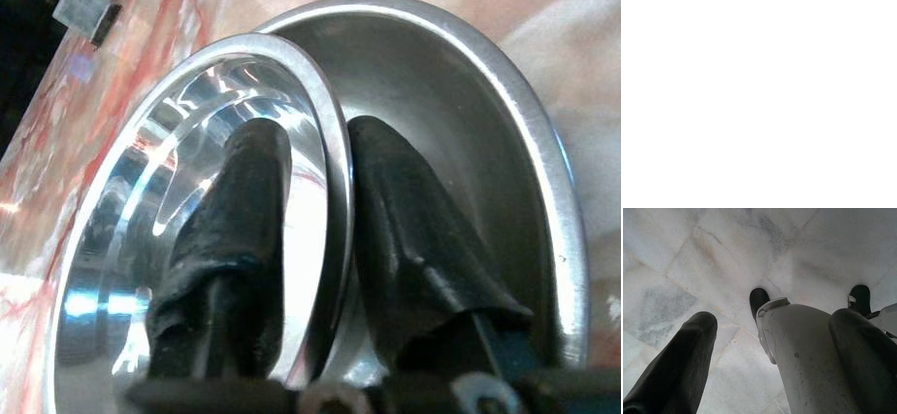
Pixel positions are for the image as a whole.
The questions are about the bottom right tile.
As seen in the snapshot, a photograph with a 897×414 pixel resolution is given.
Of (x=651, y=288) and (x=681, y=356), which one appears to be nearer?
(x=681, y=356)

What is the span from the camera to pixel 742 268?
0.557 meters

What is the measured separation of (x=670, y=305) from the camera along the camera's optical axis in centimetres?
57.4

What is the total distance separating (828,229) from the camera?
1.807ft

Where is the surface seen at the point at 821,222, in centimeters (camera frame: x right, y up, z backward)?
(19.0, 27.7, -54.7)

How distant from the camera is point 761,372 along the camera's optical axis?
61.5cm

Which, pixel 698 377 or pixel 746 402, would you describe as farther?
pixel 746 402

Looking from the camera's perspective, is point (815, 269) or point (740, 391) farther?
point (740, 391)

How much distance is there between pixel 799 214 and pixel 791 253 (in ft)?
0.399

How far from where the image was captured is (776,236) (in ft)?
1.783

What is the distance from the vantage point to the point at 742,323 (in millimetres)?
586

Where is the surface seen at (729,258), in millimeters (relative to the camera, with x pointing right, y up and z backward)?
(-101, 164, -551)

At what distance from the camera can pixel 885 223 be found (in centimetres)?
55.3

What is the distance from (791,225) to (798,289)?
0.200 m

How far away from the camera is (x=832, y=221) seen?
1.796 feet

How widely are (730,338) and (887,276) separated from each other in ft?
1.864

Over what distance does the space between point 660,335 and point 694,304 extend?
16.1 centimetres

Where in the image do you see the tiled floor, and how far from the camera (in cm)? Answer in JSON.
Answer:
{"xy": [687, 259], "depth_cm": 55.0}
